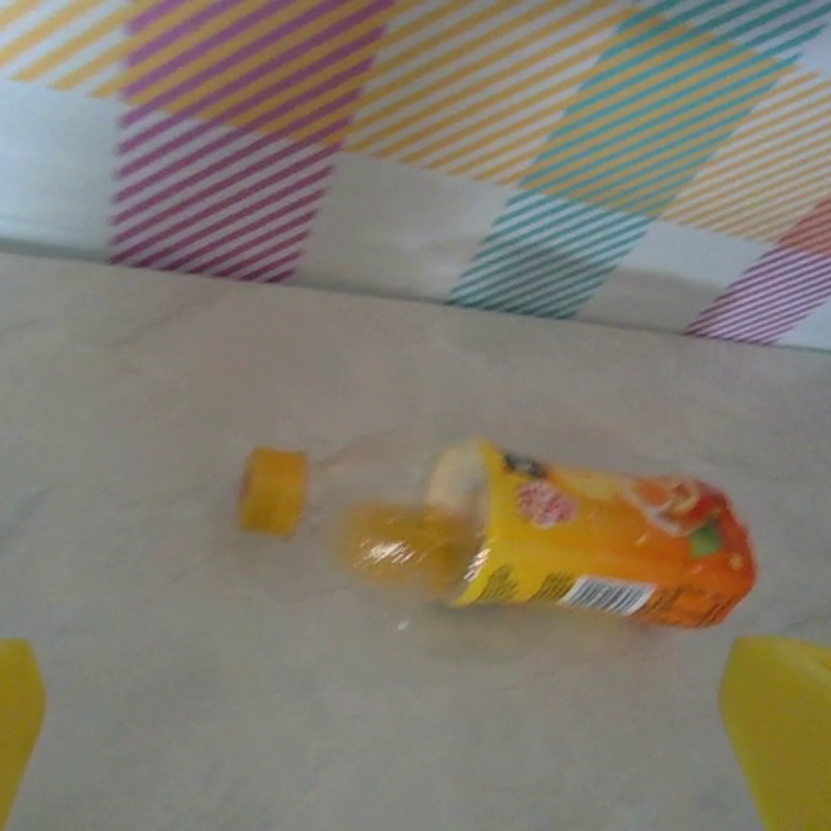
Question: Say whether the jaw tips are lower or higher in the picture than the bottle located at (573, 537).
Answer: lower

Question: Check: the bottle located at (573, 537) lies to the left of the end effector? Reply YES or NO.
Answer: NO

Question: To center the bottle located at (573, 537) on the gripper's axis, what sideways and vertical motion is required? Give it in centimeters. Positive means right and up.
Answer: (7.2, -7.4)

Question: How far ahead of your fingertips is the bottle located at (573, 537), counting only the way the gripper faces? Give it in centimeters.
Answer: 13.3

